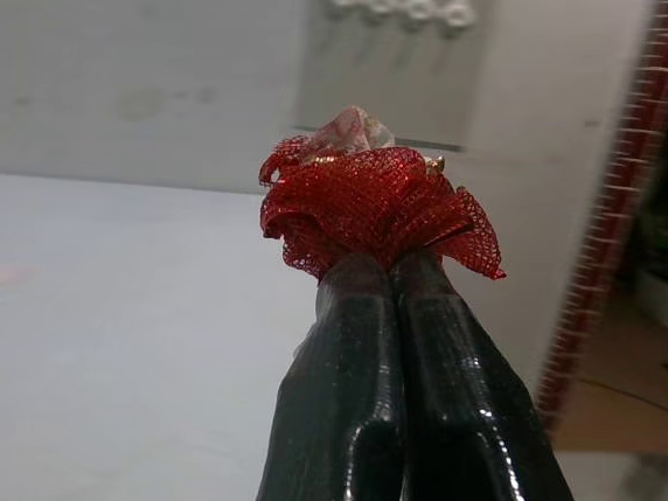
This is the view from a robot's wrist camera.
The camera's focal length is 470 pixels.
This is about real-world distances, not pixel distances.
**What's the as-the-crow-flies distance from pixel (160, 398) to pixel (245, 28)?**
about 0.708 meters

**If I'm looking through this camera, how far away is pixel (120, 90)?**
about 0.860 meters

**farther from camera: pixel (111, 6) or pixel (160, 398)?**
pixel (111, 6)

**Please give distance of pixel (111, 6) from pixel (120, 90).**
about 0.147 meters

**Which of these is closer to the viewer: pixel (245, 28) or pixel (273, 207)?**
pixel (273, 207)

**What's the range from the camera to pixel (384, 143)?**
about 0.124 meters

